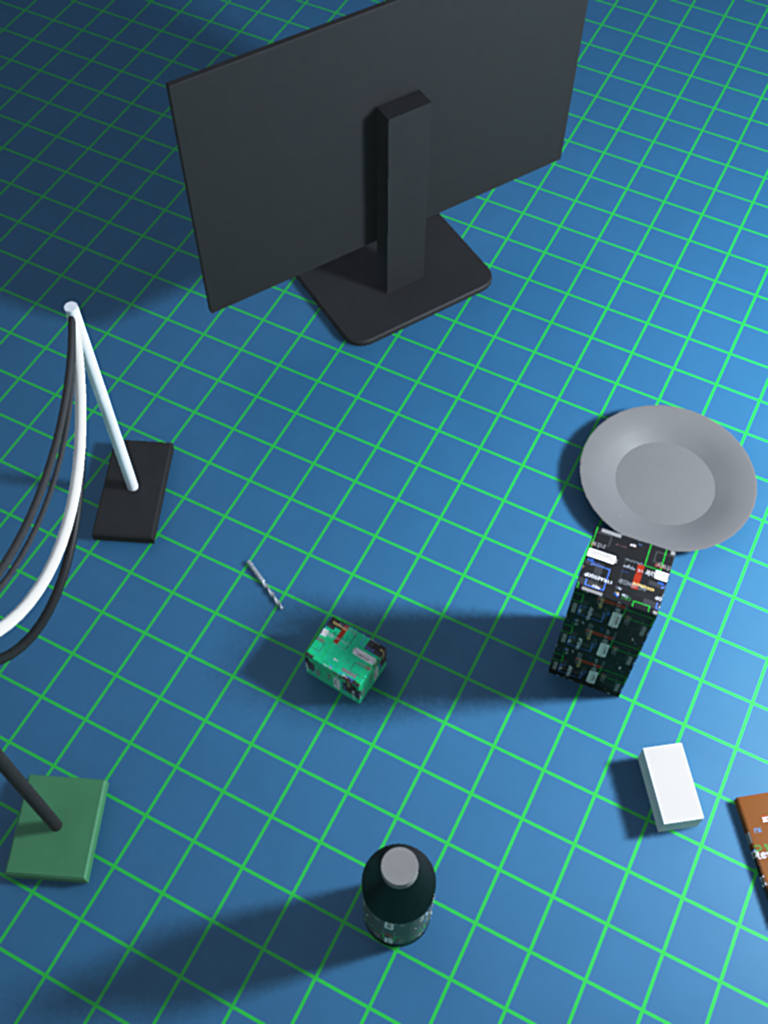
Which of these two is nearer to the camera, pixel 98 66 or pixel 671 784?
pixel 671 784

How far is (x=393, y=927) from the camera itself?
949mm

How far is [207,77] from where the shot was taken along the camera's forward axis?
1064 millimetres

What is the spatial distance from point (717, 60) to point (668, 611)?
3.119ft

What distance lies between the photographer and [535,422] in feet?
4.377

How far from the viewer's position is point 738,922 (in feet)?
3.394

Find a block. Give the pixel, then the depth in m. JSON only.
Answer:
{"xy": [670, 787], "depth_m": 1.073}

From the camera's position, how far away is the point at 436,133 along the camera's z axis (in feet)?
4.245

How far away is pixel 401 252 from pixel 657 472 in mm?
413

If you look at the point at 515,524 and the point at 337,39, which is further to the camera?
the point at 515,524

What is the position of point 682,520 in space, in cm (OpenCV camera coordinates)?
(33.6, 1.0, 125.8)

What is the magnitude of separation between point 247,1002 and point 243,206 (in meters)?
0.801

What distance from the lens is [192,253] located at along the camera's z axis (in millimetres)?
1477

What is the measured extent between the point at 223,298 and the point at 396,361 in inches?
8.89

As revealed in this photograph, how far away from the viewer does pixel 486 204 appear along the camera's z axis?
1528mm

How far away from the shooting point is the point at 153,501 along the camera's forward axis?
4.121ft

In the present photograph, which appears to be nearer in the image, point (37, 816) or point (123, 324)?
point (37, 816)

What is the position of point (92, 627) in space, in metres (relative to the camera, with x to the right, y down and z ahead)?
(-0.311, 0.123, 1.190)
